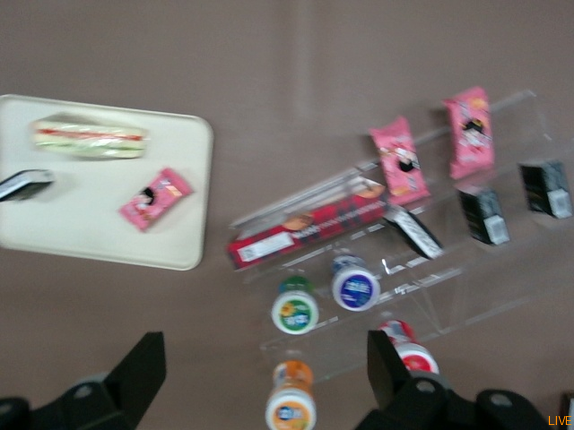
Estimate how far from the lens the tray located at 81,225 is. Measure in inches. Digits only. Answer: 24.1
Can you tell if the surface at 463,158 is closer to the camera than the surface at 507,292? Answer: Yep.
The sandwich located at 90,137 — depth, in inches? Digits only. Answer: 22.9
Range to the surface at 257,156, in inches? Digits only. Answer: 22.9
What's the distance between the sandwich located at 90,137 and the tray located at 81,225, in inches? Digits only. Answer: 6.1
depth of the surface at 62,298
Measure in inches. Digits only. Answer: 24.9
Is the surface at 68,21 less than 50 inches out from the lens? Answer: Yep.
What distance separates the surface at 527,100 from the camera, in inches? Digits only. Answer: 21.7
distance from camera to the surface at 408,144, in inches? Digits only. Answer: 19.9
